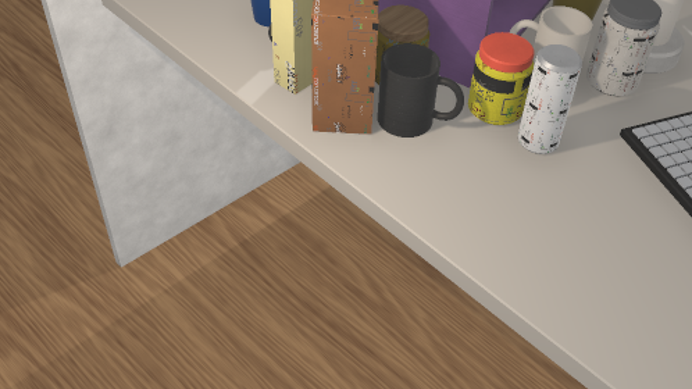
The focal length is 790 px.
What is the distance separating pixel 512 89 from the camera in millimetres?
957

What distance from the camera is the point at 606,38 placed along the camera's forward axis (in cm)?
100.4

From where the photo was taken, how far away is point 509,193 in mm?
921

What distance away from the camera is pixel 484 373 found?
5.407 feet

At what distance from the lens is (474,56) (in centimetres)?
101.9

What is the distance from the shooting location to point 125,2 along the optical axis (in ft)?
3.82

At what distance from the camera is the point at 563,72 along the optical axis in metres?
0.87
